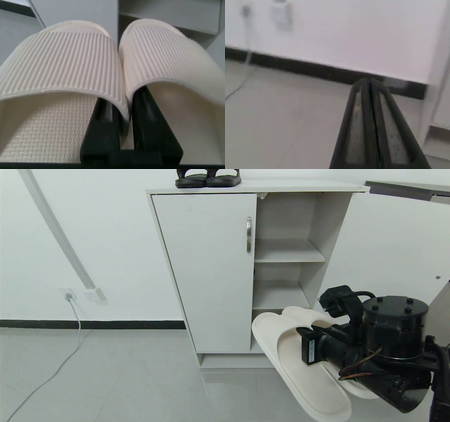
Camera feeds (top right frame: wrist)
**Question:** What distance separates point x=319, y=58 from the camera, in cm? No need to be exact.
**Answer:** ~95 cm

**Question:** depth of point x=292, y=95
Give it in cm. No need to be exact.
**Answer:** ~92 cm

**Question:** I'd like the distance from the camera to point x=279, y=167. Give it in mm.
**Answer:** ~705 mm

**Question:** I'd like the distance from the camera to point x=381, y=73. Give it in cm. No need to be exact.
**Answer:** ~90 cm

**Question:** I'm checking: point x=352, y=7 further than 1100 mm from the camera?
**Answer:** no

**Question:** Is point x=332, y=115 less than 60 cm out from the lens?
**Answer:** no

